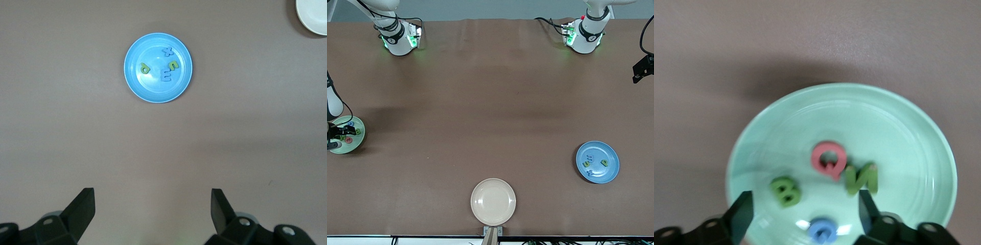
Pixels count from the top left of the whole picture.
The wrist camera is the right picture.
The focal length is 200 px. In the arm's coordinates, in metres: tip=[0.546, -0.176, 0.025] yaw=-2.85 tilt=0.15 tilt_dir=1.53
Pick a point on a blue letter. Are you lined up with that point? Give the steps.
Blue letter: pixel (822, 230)
Spot straight below the gripper: (808, 176)
Error right in the picture ≈ 0.013 m
Error up in the picture ≈ -0.059 m
Picture right, in the arm's axes = (cos(yaw), sin(yaw)) = (cos(-2.85), sin(-2.85)) = (-0.958, -0.287)
Picture up, in the arm's axes = (-sin(yaw), cos(yaw)) = (0.287, -0.958)
Move = error right · picture right + error up · picture up = 0.013 · (-0.958, -0.287) + (-0.059) · (0.287, -0.958) = (-0.029, 0.053) m
Goal = tip + move = (0.546, -0.176) + (-0.029, 0.053) = (0.517, -0.123) m
Distance to move = √((-0.029)² + 0.053²) = 0.060 m
Lined up (within 0.02 m)? 0.060 ≥ 0.02, so no
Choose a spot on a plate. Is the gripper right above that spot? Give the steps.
Plate: pixel (919, 153)
Spot straight below the gripper: (808, 176)
Error right in the picture ≈ 0.102 m
Error up in the picture ≈ 0.026 m
Picture right, in the arm's axes = (cos(yaw), sin(yaw)) = (cos(-2.85), sin(-2.85)) = (-0.958, -0.287)
Picture up, in the arm's axes = (-sin(yaw), cos(yaw)) = (0.287, -0.958)
Move = error right · picture right + error up · picture up = 0.102 · (-0.958, -0.287) + 0.026 · (0.287, -0.958) = (-0.090, -0.054) m
Goal = tip + move = (0.546, -0.176) + (-0.090, -0.054) = (0.456, -0.230) m
Distance to move = √((-0.090)² + (-0.054)²) = 0.105 m
Lined up (within 0.02 m)? 0.105 ≥ 0.02, so no
